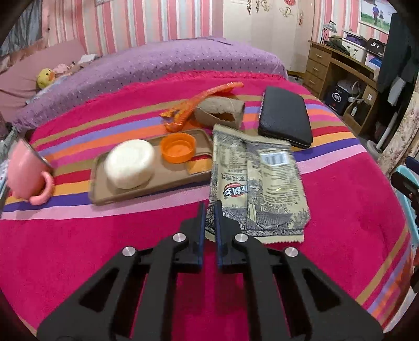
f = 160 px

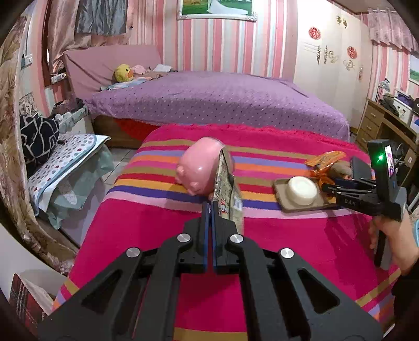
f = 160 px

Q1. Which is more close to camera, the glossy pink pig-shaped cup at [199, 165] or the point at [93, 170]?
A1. the glossy pink pig-shaped cup at [199, 165]

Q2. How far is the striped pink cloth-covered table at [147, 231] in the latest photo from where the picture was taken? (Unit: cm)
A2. 19.7cm

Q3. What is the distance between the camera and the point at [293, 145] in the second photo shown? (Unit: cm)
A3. 36.5cm

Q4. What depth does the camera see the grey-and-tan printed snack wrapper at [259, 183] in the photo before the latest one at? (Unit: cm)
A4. 14.6cm

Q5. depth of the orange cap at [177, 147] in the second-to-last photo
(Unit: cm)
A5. 17.9cm

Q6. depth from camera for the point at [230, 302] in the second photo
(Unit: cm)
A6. 12.9cm

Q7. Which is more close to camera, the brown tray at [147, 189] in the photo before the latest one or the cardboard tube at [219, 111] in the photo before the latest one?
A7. the brown tray

